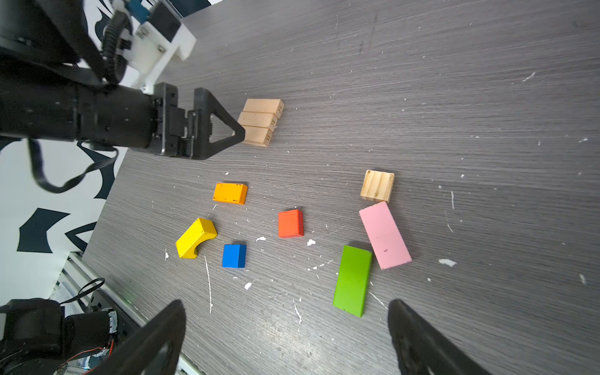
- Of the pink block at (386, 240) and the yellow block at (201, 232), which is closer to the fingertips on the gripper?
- the pink block
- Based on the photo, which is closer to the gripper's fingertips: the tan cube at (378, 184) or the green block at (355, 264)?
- the green block
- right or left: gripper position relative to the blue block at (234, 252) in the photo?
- right
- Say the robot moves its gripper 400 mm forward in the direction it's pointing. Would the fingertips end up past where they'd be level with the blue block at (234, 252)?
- yes
